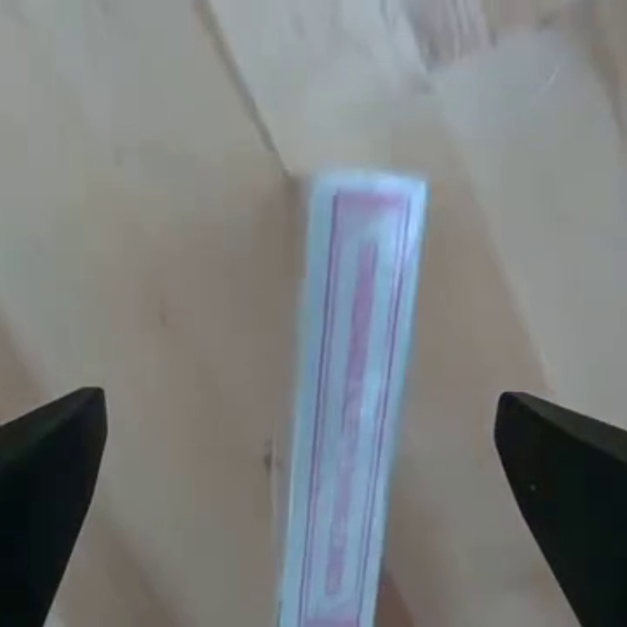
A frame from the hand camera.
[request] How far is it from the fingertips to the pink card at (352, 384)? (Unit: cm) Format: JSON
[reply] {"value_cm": 1.4}
